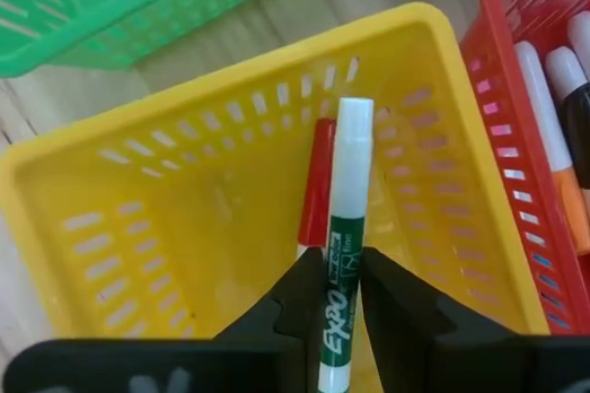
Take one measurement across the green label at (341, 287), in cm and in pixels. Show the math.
Real size ≈ 4.2 cm
Edges: (336, 366), (347, 219)
Apparent size = √((347 − 336)² + (366 − 219)²) = 147 px
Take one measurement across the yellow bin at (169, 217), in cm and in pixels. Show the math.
Real size ≈ 11.3 cm
Edges: (46, 308), (496, 162)
Apparent size = √((496 − 46)² + (308 − 162)²) = 473 px
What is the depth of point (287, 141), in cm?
13.9
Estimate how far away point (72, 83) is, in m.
0.137
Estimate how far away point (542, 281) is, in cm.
11.0
